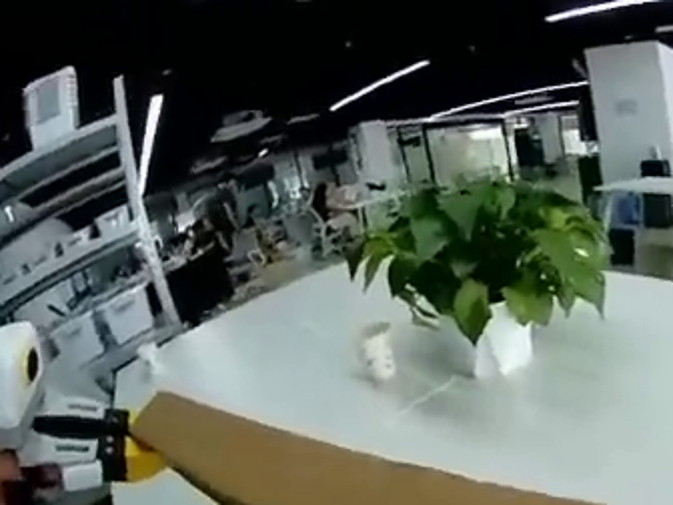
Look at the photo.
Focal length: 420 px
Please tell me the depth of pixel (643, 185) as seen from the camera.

2.90 m.

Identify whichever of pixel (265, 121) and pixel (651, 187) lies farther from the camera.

Pixel (265, 121).

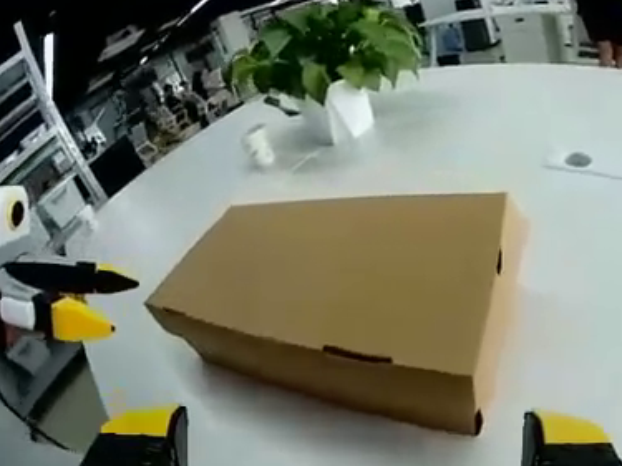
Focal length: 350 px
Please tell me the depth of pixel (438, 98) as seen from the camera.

0.74 m.

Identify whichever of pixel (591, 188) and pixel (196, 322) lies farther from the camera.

Pixel (591, 188).

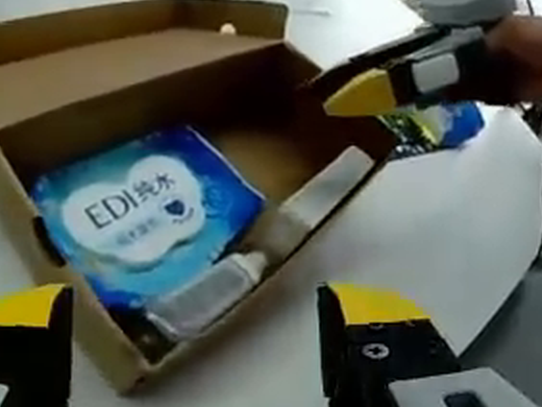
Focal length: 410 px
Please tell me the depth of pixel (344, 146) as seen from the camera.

0.39 m.

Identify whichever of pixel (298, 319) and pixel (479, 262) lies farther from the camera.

Pixel (479, 262).

